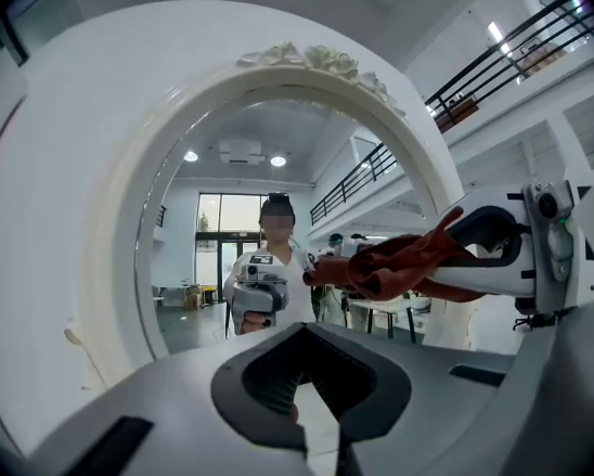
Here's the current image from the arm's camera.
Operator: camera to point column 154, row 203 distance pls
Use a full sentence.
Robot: Measured from the camera, point column 154, row 203 is 13.9 centimetres away.
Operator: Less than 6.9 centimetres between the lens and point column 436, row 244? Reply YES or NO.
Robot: NO
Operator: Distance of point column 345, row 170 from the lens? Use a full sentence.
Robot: The camera is separated from point column 345, row 170 by 460.2 centimetres.
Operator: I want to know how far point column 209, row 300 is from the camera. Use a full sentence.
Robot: From where the picture was taken, point column 209, row 300 is about 505.8 centimetres away.
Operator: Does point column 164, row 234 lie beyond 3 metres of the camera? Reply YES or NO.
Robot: YES
